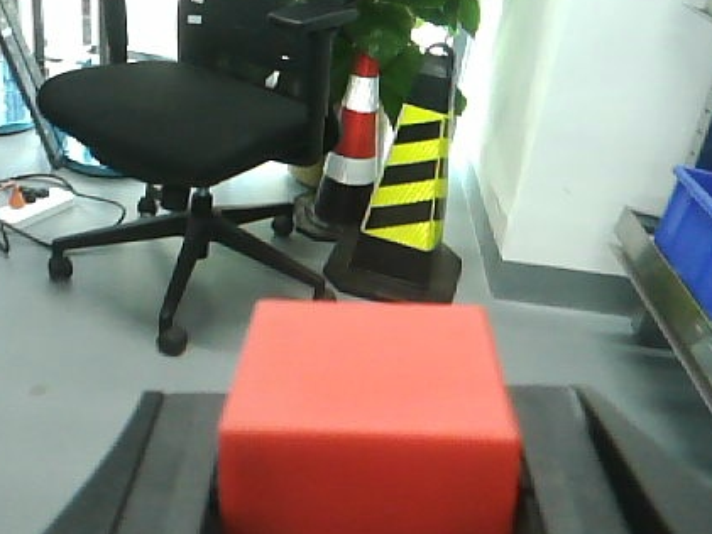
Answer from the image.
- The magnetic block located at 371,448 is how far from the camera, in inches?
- 3 inches
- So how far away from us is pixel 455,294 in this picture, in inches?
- 86 inches
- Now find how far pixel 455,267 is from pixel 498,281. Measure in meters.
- 0.12 meters
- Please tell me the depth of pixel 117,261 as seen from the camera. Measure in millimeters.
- 2093 millimeters
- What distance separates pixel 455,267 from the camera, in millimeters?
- 2240 millimeters
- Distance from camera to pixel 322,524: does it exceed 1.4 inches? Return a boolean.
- true
